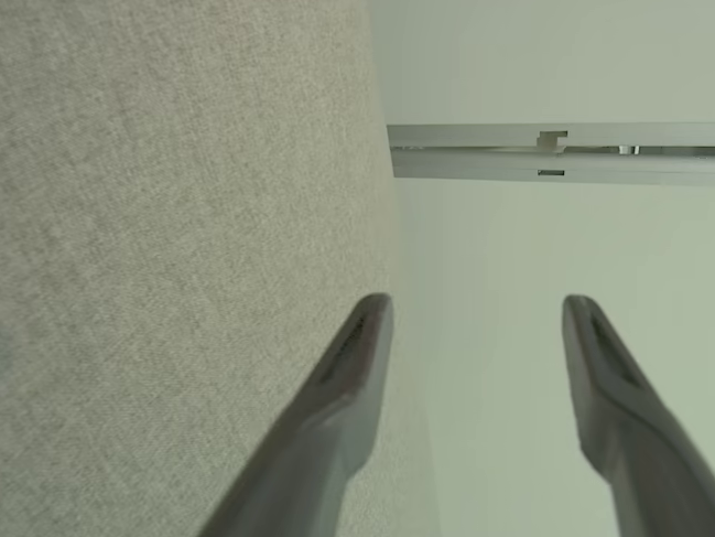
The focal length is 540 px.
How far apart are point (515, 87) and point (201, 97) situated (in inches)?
20.84

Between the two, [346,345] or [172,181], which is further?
[172,181]

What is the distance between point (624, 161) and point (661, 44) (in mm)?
144

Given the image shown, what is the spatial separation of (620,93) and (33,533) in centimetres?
65.9

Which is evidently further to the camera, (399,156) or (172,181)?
(399,156)

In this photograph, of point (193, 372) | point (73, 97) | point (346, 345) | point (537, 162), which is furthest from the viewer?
point (537, 162)

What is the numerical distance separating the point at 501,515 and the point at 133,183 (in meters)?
1.221

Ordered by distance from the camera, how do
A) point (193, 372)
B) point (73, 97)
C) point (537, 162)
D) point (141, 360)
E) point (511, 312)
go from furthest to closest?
1. point (511, 312)
2. point (537, 162)
3. point (193, 372)
4. point (141, 360)
5. point (73, 97)

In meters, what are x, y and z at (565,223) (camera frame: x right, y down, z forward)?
(0.290, -0.064, 0.718)

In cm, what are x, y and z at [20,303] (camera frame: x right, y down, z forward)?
(-8.0, 0.9, 14.5)

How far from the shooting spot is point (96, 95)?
0.161 metres

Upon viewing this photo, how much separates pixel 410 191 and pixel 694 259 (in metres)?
0.412

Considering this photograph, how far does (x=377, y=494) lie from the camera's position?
0.374 m

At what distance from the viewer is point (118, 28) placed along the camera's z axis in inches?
6.52

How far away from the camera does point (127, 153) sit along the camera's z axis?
0.561ft

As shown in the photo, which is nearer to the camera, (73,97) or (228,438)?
(73,97)

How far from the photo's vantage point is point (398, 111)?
2.324ft

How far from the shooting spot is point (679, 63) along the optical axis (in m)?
0.560

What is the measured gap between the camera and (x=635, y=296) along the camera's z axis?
2.444 ft

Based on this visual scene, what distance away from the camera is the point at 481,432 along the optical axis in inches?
40.19

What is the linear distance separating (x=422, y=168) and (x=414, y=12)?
0.196 m

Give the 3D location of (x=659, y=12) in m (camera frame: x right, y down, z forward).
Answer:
(0.325, -0.280, 0.541)

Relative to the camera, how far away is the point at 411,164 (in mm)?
745
